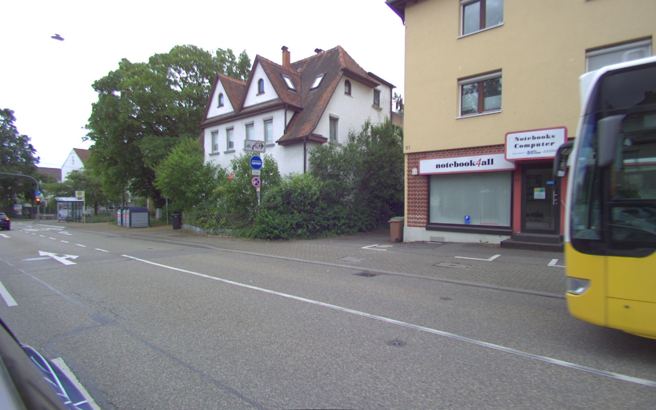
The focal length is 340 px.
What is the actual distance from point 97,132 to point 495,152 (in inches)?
1142

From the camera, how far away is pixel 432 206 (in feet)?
43.1

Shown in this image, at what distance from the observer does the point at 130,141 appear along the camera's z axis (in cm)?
2814

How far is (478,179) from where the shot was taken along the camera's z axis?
39.3 feet

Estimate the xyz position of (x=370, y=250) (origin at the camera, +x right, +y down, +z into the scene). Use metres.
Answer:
(1.65, 1.57, 11.88)

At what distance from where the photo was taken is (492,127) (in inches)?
449

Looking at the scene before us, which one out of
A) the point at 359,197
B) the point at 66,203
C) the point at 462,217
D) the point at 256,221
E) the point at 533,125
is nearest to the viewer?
the point at 533,125

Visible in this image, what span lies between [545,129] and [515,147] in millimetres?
1217

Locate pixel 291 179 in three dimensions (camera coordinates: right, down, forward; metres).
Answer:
(-1.62, -1.24, 17.87)

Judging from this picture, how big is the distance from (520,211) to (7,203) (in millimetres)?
73587

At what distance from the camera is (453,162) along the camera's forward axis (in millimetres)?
12209

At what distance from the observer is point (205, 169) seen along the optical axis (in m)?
23.3

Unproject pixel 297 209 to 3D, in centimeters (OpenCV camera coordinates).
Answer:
(-113, 26, 1489)

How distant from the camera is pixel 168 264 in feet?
33.2

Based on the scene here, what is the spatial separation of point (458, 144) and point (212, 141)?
16485mm

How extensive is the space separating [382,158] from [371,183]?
199cm

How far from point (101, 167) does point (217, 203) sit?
72.4ft

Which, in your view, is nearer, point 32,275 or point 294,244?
point 32,275

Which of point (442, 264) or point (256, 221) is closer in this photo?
point (442, 264)

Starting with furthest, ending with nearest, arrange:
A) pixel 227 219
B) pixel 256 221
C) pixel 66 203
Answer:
1. pixel 66 203
2. pixel 227 219
3. pixel 256 221

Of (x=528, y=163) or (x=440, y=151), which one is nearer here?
(x=528, y=163)

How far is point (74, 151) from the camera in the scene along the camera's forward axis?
66896 millimetres

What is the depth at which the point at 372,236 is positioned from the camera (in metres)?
18.7
